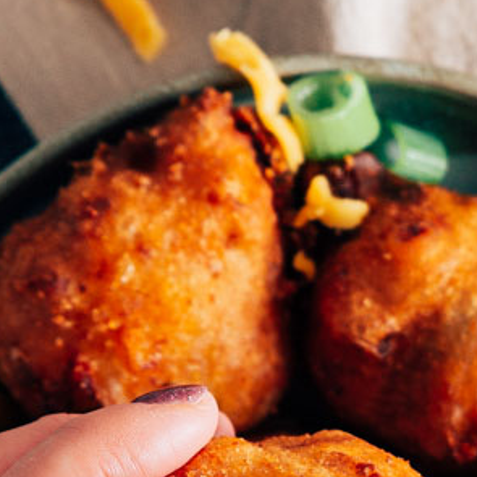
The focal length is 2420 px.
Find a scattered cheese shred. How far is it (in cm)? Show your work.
Pixel: (261, 88)
Opposite edges: (227, 31), (301, 165)
Span in the image = √((301 − 227)² + (165 − 31)²) = 153 px
Actual span ≈ 2.3 cm
Depth = focal length × actual span ÷ span in the image = 2420 × 2.3 ÷ 153 = 36.4 cm
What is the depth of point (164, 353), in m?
0.364
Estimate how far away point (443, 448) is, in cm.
37.7
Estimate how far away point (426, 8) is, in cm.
42.2
